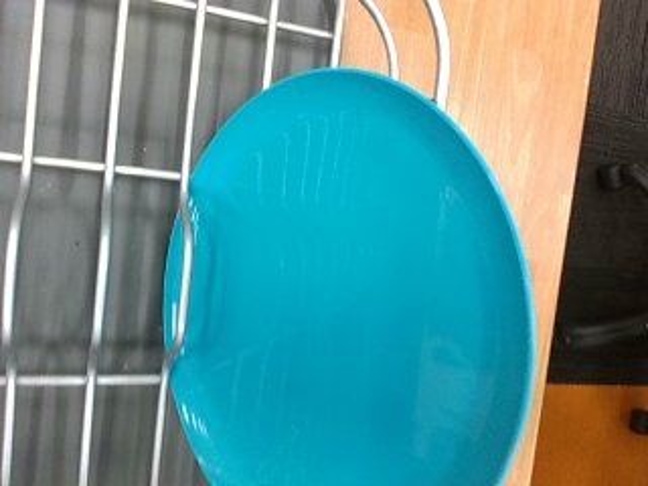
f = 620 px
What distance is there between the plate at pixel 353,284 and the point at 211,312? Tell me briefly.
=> 77 mm or so.
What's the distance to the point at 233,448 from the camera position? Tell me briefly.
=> Roughly 260 mm.
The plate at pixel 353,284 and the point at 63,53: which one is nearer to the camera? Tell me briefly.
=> The plate at pixel 353,284 is nearer the lens.
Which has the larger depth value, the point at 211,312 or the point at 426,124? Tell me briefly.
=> That would be the point at 211,312.
